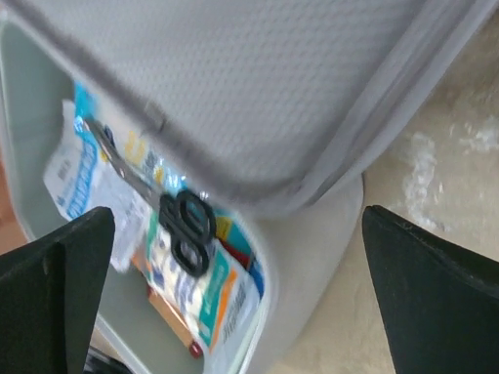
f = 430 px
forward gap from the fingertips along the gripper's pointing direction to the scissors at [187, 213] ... 6cm
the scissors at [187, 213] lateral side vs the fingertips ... left
